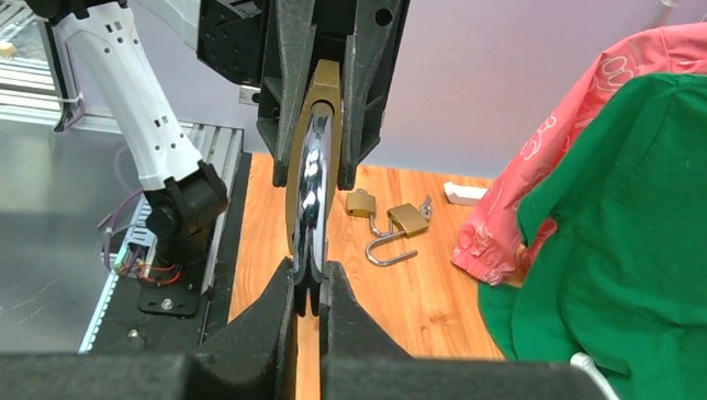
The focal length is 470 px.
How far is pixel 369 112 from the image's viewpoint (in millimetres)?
215

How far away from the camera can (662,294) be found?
0.548 m

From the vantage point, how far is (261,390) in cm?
5.1

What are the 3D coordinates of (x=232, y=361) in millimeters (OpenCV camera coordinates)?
(-19, 25, 71)

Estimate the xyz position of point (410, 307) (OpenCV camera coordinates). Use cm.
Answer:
(7.7, 14.8, 65.2)

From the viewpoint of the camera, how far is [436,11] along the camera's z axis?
74.4 cm

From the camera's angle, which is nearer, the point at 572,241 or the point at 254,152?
the point at 572,241

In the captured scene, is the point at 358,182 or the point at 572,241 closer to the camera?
the point at 572,241

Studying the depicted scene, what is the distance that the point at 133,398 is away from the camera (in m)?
0.031

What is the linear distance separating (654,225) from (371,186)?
0.431 m

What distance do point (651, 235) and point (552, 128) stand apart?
163 mm

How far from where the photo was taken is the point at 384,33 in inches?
8.11

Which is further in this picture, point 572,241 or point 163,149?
point 572,241

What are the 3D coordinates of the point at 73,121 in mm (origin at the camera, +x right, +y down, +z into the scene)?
(-478, -135, 784)

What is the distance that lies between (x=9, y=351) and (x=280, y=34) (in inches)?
20.16

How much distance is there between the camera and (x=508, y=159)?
94.6 cm

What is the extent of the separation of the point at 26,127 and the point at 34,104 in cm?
6.9

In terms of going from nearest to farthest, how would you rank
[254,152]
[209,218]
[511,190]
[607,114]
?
[607,114]
[209,218]
[511,190]
[254,152]

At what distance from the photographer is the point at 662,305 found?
1.810 ft

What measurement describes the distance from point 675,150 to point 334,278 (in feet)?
1.543

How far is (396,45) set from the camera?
0.225 meters

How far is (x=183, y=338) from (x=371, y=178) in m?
0.429

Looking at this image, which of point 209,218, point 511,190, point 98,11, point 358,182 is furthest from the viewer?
point 358,182
